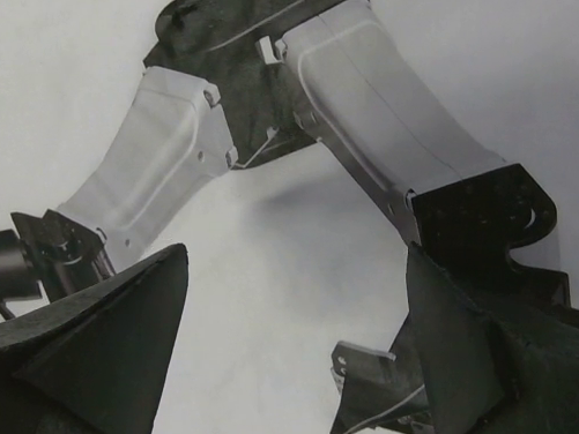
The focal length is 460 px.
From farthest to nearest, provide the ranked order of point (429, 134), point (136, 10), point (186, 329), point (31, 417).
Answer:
point (186, 329), point (136, 10), point (429, 134), point (31, 417)

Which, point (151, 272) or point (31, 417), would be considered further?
point (151, 272)

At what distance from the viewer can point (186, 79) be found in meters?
0.16

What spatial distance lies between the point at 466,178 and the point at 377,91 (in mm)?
39

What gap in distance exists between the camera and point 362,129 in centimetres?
14.5

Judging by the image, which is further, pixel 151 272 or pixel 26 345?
pixel 151 272

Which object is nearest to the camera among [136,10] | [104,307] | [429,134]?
[104,307]

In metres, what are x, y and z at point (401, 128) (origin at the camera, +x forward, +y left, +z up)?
(0.140, -0.035, 0.028)

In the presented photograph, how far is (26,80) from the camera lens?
0.19 m

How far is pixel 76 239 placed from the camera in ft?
0.70

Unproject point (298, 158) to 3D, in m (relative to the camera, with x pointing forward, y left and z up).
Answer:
(0.157, -0.003, 0.020)

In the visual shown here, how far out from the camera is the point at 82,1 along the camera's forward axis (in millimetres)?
168

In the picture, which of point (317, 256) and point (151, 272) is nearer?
point (151, 272)

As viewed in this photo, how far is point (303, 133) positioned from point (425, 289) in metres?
0.07

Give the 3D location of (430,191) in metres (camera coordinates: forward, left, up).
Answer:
(0.143, -0.045, 0.008)

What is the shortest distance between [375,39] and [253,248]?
89 millimetres

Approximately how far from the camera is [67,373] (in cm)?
8.0

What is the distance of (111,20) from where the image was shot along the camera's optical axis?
0.544 feet

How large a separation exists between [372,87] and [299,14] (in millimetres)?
32

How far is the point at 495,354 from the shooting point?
0.248 feet

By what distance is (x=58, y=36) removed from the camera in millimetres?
178

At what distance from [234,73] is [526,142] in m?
0.10

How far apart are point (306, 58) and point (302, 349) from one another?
11.3cm
